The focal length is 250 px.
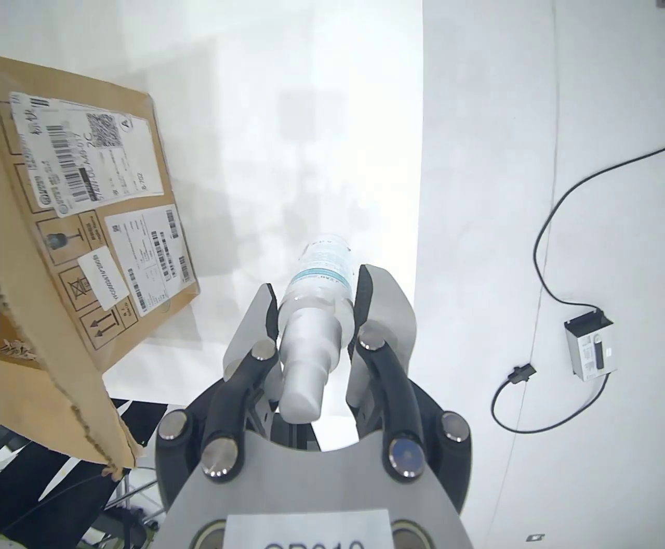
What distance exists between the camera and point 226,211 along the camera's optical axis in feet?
0.969

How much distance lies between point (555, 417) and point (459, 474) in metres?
1.507

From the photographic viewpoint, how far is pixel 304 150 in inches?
10.16

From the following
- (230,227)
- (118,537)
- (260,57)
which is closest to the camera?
(260,57)

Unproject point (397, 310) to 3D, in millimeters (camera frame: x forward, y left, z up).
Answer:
(97, -27, -14)

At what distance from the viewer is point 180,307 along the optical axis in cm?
30.5

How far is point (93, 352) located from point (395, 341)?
0.248 metres

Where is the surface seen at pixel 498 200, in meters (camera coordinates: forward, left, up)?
(0.785, -0.557, 0.236)

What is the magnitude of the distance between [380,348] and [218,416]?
2.01 inches

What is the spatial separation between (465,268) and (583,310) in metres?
0.487

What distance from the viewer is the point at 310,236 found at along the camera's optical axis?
0.293 meters

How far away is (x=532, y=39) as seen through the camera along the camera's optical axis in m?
0.614

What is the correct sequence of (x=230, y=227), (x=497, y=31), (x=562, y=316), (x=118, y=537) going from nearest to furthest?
(x=230, y=227) → (x=497, y=31) → (x=562, y=316) → (x=118, y=537)

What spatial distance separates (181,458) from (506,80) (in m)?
1.021

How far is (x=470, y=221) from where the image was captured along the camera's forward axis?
0.818m

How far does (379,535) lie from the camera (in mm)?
51

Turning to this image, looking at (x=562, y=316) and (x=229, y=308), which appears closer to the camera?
(x=229, y=308)

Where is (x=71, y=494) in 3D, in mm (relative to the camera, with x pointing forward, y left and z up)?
(740, 856, -736)

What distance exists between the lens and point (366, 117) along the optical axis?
239mm

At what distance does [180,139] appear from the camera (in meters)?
0.268

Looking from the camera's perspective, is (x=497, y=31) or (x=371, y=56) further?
(x=497, y=31)

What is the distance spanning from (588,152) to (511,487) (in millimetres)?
1611

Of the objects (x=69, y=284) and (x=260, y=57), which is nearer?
(x=69, y=284)
